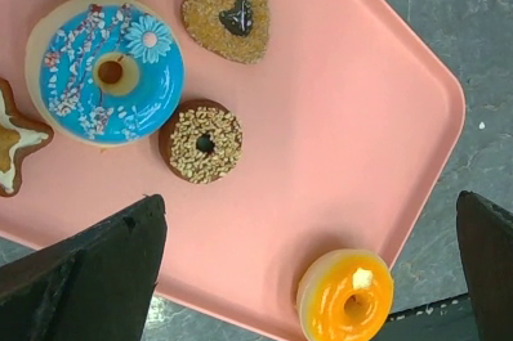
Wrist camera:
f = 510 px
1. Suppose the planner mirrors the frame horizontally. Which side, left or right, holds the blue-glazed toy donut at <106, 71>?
Right
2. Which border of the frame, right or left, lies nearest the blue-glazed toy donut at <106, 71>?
Left
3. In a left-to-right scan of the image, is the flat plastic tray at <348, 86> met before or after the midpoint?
After
